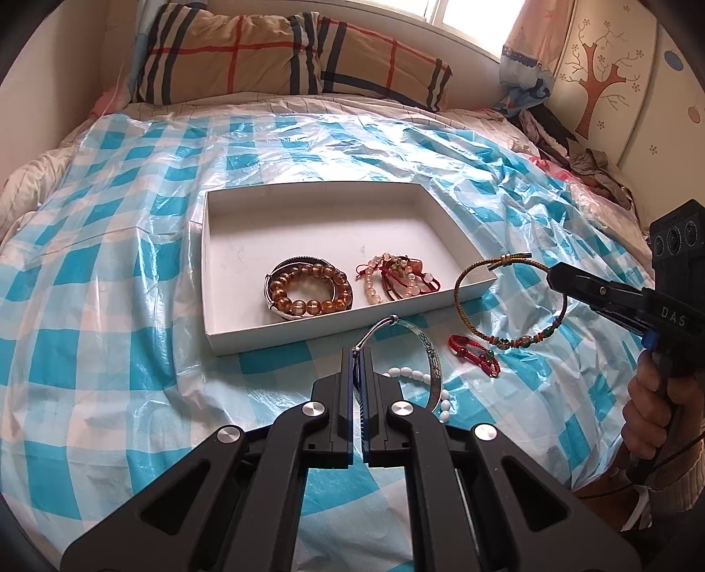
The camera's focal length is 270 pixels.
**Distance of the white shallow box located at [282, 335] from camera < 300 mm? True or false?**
True

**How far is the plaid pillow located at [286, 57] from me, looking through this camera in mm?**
618 mm

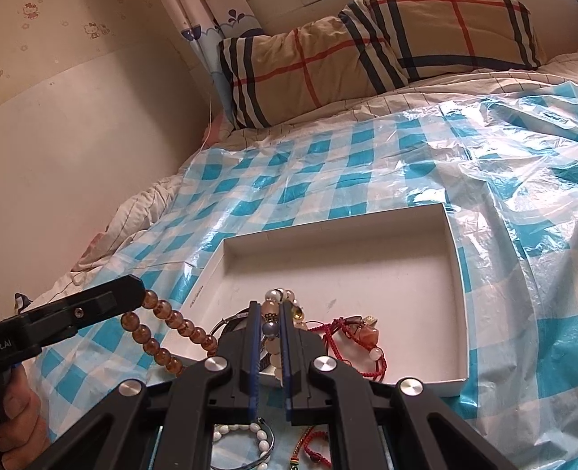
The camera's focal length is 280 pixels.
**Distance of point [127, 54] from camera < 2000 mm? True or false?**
True

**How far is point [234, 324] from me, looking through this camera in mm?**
283 mm

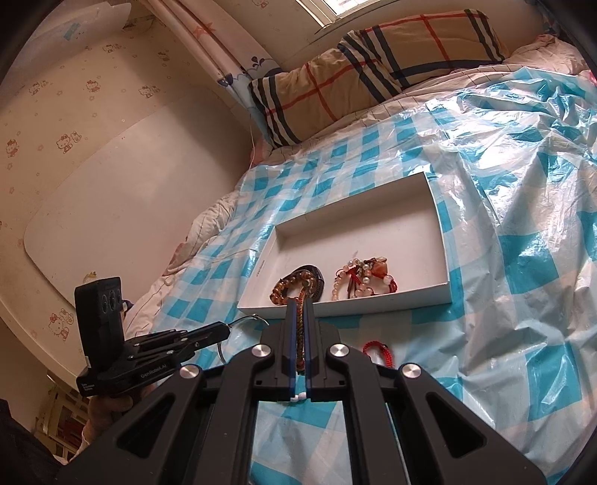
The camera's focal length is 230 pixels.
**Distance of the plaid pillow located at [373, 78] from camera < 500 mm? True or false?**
False

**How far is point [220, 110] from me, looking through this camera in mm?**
1157 mm

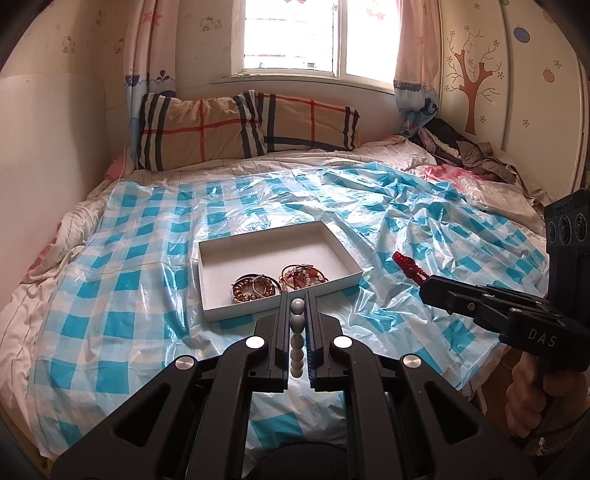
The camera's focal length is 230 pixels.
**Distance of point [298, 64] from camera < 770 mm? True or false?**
False

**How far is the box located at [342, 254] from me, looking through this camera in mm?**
474 mm

